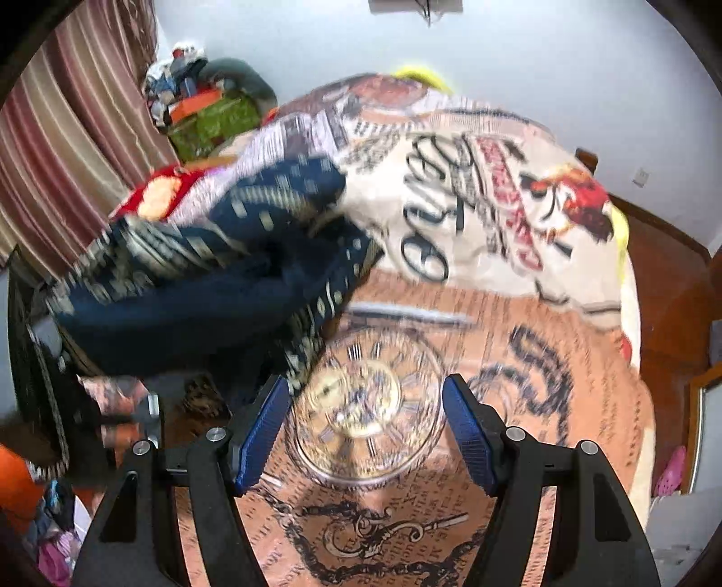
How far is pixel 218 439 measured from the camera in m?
0.070

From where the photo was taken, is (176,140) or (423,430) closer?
(423,430)

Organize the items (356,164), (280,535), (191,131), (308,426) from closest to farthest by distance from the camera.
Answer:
(280,535) < (308,426) < (356,164) < (191,131)

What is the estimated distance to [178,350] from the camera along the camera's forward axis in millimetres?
143

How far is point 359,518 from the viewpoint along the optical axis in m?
0.145

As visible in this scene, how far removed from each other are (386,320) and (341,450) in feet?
0.379

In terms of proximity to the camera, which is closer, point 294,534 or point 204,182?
point 294,534

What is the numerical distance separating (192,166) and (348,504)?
107.3cm

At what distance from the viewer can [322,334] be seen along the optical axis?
24.5 centimetres

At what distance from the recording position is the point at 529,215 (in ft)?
0.955

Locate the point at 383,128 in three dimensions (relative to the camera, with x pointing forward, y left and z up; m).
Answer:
(0.482, -0.041, 0.359)

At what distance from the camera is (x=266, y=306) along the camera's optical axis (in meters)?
0.178

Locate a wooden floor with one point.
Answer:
(667, 280)

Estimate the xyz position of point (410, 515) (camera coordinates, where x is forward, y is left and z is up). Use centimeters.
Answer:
(14.2, -3.1, -14.0)

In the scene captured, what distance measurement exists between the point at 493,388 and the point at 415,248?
16.7 cm

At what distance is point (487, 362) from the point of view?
191 mm

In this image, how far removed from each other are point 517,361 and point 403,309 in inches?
4.28

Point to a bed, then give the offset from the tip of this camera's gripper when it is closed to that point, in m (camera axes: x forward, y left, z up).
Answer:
[518,361], offset (0.053, -0.116, -0.007)

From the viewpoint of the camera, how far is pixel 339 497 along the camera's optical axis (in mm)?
157
